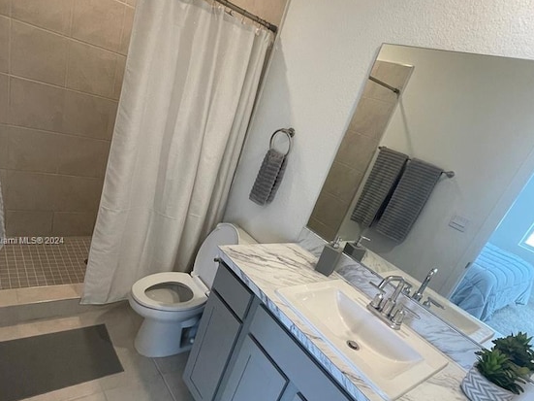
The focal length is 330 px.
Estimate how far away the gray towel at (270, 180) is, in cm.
183.7
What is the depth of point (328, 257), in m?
1.542
